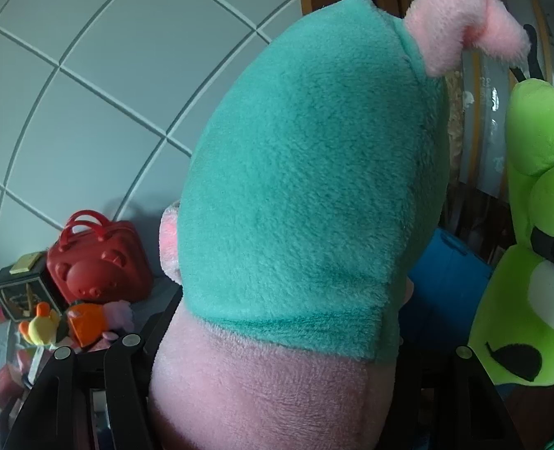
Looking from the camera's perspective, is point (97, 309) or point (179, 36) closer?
point (97, 309)

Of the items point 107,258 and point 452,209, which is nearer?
point 107,258

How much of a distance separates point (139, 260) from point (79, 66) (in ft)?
1.931

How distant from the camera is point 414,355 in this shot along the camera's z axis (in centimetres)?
6.4

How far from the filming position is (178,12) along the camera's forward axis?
1.600 ft

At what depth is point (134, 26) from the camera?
0.456m

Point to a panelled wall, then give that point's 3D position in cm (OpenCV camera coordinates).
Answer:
[104, 85], at (-46.6, -38.2, 49.8)

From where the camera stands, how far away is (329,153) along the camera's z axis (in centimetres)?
5.3

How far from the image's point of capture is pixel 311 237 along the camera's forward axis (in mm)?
54

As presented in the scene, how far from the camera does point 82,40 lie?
401 mm

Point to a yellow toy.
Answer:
[42, 324]

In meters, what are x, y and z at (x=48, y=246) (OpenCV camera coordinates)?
(-0.751, 0.075, 0.585)

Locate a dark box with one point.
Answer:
[22,291]

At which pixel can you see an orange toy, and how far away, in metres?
(83,324), 0.427 metres

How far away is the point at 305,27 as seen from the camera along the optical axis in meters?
0.056

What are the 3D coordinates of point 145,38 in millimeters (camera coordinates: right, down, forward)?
(-353, -513, 487)

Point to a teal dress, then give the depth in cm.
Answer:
(302, 196), 5.4 cm

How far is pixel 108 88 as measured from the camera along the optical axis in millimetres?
507

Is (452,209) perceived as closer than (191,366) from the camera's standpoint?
No

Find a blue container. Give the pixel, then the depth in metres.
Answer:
[450,283], 0.339 metres

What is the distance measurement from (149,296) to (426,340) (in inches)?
28.53

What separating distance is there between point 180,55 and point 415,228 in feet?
2.448

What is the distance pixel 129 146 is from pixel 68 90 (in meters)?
0.269
